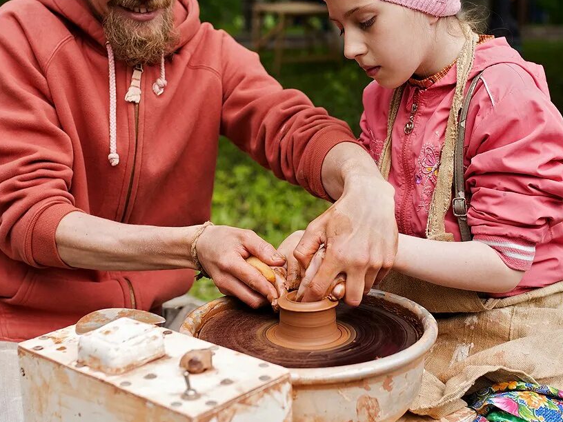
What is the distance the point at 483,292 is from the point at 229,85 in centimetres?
102

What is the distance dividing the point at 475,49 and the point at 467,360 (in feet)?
2.49

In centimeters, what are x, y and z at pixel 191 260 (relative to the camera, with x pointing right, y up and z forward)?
(-21, -11, 191)

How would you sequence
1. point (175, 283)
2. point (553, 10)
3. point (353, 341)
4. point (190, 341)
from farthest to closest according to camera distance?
point (553, 10)
point (175, 283)
point (353, 341)
point (190, 341)

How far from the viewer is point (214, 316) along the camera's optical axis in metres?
1.89

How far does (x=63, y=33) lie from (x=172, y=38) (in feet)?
0.99

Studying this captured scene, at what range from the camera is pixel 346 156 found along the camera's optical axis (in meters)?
2.09

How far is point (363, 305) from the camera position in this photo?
1.96 metres

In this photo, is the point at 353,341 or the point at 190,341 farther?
the point at 353,341

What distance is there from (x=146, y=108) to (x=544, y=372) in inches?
49.6

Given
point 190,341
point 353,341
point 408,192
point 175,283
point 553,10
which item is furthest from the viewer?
point 553,10

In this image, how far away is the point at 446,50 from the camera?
2.01 meters

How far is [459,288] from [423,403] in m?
0.32

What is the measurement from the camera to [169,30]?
7.49 feet

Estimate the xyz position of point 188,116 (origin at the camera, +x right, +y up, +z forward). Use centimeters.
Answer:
(-27, 28, 239)

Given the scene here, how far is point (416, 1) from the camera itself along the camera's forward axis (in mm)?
1882

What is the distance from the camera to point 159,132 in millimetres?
2354

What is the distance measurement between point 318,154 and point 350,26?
1.28ft

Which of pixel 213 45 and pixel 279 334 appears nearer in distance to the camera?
pixel 279 334

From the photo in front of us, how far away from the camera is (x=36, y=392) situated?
4.89ft

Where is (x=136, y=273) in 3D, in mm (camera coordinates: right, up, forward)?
(-417, -179, 2395)

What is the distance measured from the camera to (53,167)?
211 cm

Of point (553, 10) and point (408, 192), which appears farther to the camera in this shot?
point (553, 10)
